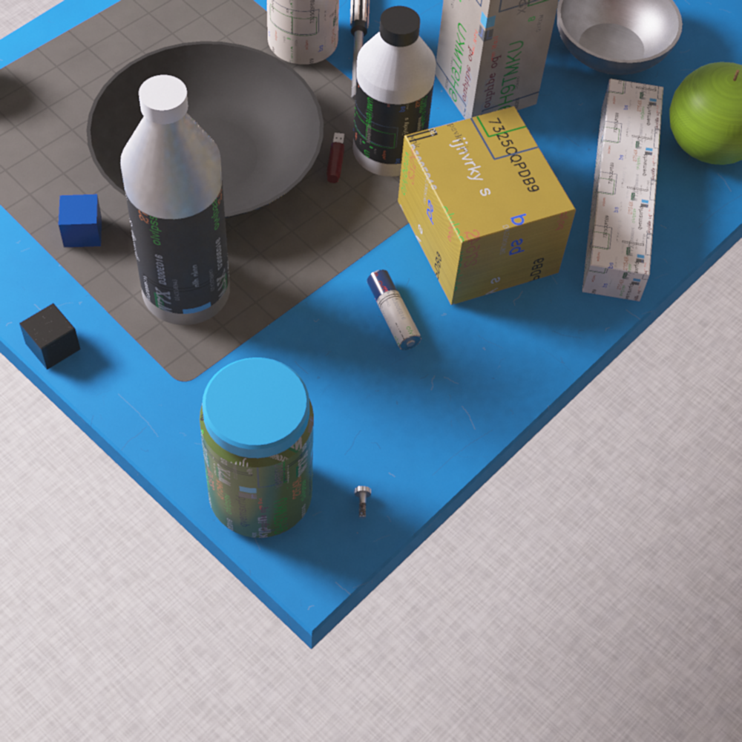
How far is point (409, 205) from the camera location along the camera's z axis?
1073mm

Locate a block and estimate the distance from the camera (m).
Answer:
[50, 336], 0.980 m

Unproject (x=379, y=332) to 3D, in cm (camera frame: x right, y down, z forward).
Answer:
(0.6, -2.9, 103.1)

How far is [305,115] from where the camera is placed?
1106 mm

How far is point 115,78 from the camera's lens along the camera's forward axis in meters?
1.103

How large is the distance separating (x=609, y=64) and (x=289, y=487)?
0.497 m

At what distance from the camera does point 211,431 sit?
0.838 meters

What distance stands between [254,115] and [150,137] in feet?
0.870

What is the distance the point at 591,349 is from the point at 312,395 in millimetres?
217

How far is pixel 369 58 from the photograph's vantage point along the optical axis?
102.9 centimetres

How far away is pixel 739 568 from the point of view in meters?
1.955

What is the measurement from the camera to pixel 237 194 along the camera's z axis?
1089 mm

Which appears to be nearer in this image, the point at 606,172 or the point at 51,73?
the point at 606,172

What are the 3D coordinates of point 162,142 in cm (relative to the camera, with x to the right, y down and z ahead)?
(-13.5, -14.8, 87.7)

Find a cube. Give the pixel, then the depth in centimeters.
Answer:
(80,220), 103.7 centimeters

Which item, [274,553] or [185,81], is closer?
[274,553]

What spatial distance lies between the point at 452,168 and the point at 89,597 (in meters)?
1.086

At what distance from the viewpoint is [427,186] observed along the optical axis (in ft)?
3.334
